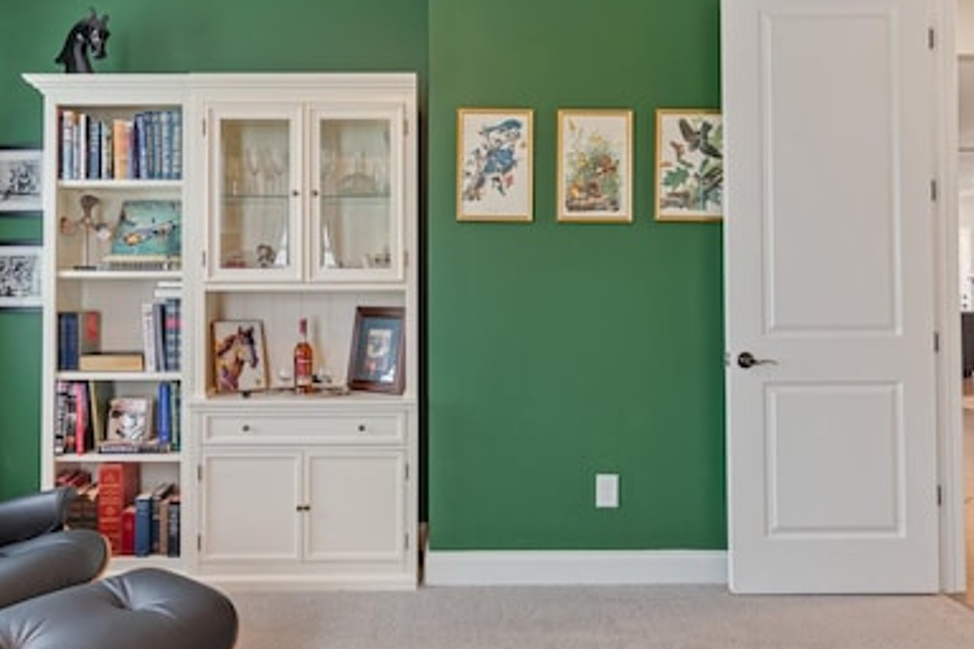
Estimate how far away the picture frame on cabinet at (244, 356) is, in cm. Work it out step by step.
Edge pixels: (240, 320), (240, 393)
Actual size: about 31.1 cm
Size in the image = 393 - 320 = 73 px
Focal length: about 840 px
Distance = focal length * actual size / size in the image = 840 * 31.1 / 73 = 357.9 cm
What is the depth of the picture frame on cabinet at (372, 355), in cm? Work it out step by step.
Edge pixels: (378, 307), (376, 393)
Actual size: about 36.3 cm
Size in the image = sqrt((378 - 376)^2 + (393 - 307)^2) = 86 px
Distance = focal length * actual size / size in the image = 840 * 36.3 / 86 = 354.6 cm
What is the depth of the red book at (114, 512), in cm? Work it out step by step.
Edge pixels: (119, 462), (114, 555)
Actual size: about 39.1 cm
Size in the image = sqrt((119 - 114)^2 + (555 - 462)^2) = 93 px
Distance = focal length * actual size / size in the image = 840 * 39.1 / 93 = 353.2 cm
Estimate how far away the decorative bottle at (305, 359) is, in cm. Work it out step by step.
Edge pixels: (304, 317), (303, 393)
Actual size: about 32.0 cm
Size in the image = sqrt((304 - 303)^2 + (393 - 317)^2) = 76 px
Distance = focal length * actual size / size in the image = 840 * 32.0 / 76 = 353.7 cm
